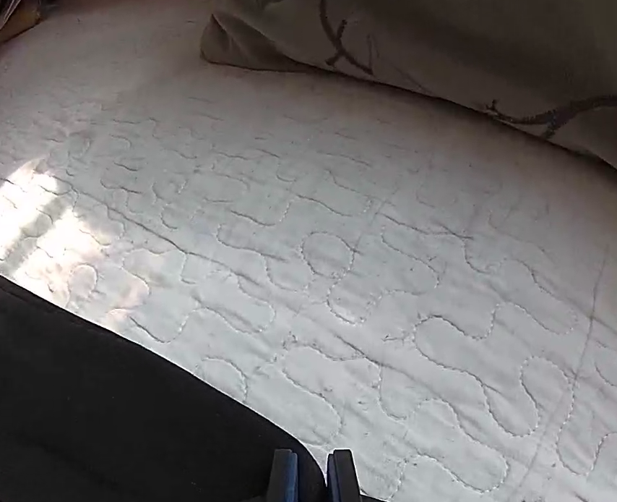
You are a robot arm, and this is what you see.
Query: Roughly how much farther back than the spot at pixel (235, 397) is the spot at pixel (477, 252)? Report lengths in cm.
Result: 2.4 cm
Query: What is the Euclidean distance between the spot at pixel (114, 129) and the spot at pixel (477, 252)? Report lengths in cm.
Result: 22.4 cm
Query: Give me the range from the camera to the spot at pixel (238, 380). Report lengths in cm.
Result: 14.5 cm
